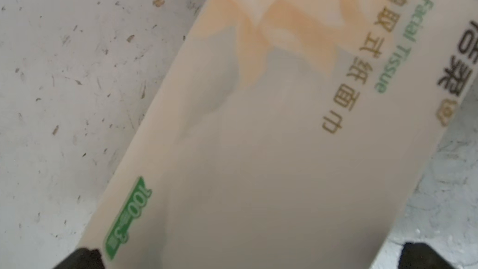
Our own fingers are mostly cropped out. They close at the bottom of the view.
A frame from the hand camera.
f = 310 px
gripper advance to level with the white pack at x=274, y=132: 2 cm.
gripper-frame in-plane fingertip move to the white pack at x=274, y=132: Right 1 cm, up 3 cm.
